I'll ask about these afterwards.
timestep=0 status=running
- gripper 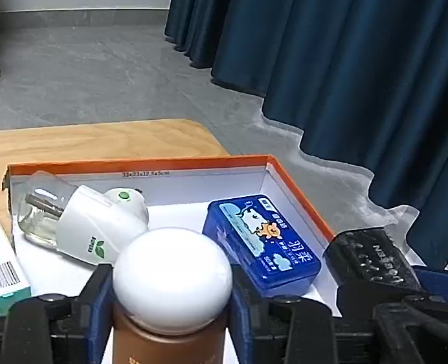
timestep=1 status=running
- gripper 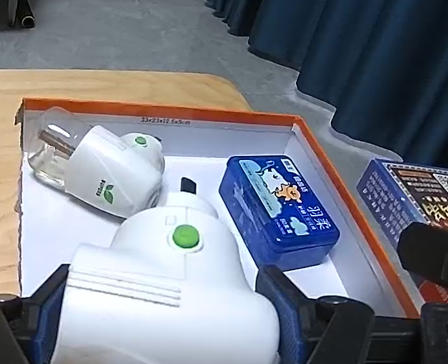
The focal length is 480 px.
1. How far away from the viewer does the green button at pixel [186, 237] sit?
13.2 centimetres
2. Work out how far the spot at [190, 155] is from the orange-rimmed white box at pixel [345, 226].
13.6 centimetres
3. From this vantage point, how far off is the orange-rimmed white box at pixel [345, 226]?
34.2 centimetres
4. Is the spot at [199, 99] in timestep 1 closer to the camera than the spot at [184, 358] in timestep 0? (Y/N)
N
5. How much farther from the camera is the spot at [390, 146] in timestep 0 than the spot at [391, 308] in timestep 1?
84.9 centimetres
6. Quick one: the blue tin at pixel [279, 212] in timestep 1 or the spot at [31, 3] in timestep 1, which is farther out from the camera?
the spot at [31, 3] in timestep 1
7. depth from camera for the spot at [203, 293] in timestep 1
12.0 centimetres
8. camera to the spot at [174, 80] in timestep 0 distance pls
150.9 centimetres
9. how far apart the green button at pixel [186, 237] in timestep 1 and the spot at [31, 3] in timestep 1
149.6 centimetres
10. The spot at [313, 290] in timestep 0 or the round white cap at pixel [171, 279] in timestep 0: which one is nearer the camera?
the round white cap at pixel [171, 279] in timestep 0
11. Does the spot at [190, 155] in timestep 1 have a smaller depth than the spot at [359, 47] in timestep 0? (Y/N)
Y
